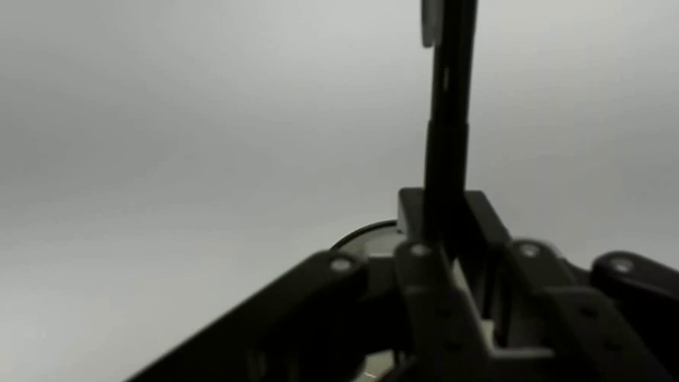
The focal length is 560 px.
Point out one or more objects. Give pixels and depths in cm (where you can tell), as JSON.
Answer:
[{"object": "cup", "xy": [367, 243]}, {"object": "thin black pen", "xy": [454, 61], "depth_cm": 14.1}]

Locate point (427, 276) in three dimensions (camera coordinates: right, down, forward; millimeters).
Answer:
(18, 18, 118)

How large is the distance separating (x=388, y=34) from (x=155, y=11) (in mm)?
153

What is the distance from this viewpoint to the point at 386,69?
1.168 ft

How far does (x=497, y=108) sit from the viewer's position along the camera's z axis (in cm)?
35.2

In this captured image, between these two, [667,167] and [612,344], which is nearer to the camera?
[612,344]

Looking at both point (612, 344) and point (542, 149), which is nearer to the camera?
point (612, 344)

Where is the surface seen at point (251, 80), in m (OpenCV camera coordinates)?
(-0.056, -0.071, 0.356)

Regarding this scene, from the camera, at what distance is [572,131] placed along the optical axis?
0.349m

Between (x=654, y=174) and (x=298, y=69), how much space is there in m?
0.231

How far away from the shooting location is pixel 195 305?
0.337m

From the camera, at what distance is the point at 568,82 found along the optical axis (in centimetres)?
35.4

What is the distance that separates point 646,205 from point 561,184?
0.173 ft

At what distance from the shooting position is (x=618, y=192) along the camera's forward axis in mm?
344

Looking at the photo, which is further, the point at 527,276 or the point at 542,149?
the point at 542,149

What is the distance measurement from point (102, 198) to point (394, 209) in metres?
0.180

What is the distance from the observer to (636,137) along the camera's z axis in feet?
1.143

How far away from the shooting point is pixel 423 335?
0.093m
